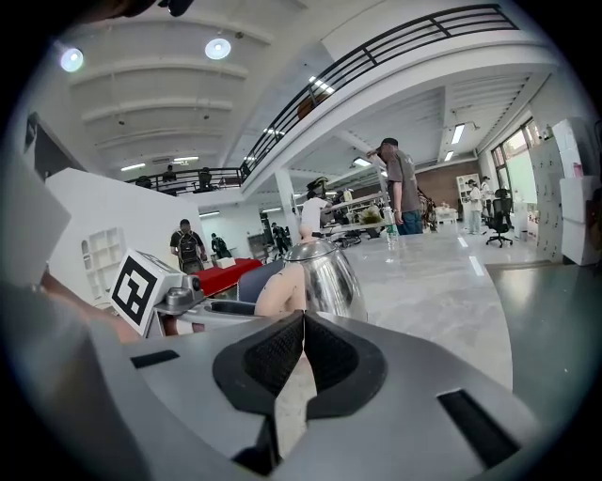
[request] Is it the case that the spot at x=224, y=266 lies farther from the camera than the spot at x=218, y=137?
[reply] Nope
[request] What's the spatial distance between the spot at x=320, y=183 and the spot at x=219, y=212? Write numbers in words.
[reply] Thirteen feet
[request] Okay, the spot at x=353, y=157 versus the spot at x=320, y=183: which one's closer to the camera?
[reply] The spot at x=320, y=183
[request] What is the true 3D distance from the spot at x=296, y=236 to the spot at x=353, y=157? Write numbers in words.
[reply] Nine feet
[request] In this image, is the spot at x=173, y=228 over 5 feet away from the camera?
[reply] Yep
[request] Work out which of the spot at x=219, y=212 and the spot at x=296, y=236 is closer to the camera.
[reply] The spot at x=296, y=236
